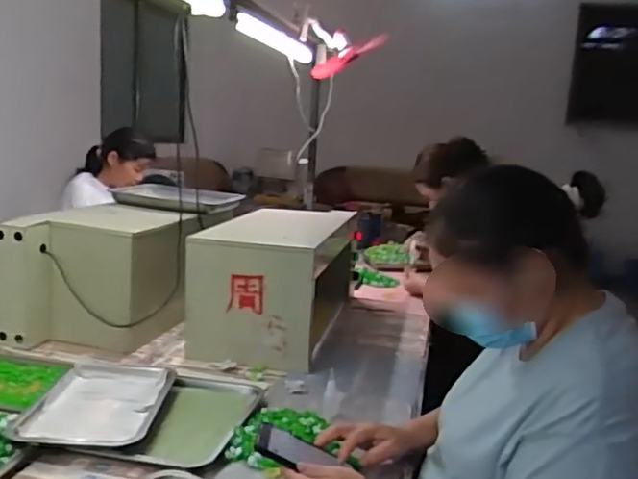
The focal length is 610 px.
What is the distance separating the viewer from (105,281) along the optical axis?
1.316 metres

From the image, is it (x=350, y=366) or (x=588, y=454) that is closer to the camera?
(x=588, y=454)

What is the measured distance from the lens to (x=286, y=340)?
1.260 metres

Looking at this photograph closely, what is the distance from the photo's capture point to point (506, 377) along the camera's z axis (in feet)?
2.537

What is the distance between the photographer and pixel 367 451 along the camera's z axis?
0.892m

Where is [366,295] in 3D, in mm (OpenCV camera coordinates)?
(136, 161, 1754)

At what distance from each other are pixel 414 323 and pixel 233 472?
714 millimetres

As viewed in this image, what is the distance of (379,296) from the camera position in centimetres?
175.4

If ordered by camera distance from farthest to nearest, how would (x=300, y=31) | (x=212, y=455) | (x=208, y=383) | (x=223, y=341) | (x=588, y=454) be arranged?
(x=300, y=31) > (x=223, y=341) > (x=208, y=383) > (x=212, y=455) > (x=588, y=454)

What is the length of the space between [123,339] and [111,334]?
0.026 meters

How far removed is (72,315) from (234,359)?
0.382 meters

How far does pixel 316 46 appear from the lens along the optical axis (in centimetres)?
214.5

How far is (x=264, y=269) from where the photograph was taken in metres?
1.251

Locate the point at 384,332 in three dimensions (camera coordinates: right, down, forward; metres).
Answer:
(0.158, 0.222, 1.469)

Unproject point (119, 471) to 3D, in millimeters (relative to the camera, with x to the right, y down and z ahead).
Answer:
(-292, 339, 897)

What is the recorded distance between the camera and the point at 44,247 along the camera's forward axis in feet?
4.387

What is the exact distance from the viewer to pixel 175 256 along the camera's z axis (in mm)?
1411

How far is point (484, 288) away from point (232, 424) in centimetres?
48.3

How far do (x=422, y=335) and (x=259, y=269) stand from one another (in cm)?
42.7

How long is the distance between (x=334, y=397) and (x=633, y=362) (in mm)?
581

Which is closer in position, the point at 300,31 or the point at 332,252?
the point at 332,252

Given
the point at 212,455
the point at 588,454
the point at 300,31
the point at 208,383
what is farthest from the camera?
the point at 300,31

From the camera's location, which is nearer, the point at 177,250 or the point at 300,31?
the point at 177,250
